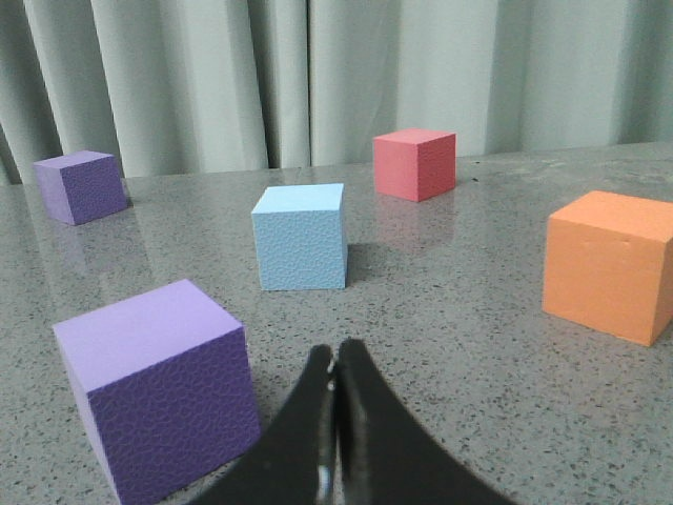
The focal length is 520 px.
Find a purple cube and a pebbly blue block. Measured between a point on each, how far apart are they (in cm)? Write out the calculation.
Purple cube: pixel (159, 390), depth ≈ 19.7 cm
Pebbly blue block: pixel (302, 237), depth ≈ 35.2 cm
Offset in the image plane ≈ 7.4 cm
Depth offset = 35.2 - 19.7 = 15.5 cm
Straight-line distance = √(offset in the image plane² + depth offset²) = √(7.4² + 15.5²) = 17.2 cm
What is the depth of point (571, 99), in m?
0.680
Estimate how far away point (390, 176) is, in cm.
54.1
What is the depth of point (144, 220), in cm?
53.3
